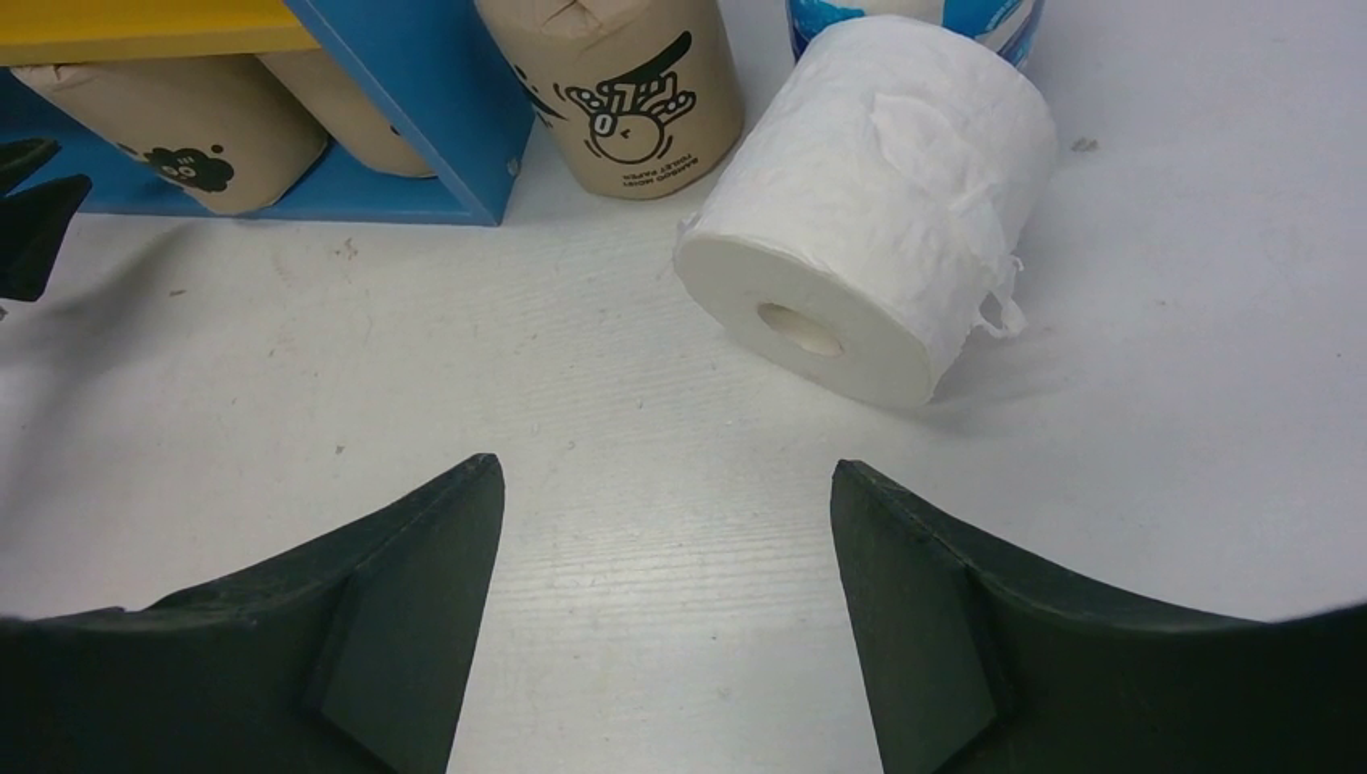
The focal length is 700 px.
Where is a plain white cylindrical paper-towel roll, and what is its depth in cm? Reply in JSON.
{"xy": [847, 241], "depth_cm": 21.5}
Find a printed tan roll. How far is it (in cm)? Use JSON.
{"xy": [624, 65], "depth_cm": 28.9}
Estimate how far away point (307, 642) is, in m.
0.070
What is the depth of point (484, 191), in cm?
37.4
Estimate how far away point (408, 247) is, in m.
0.404
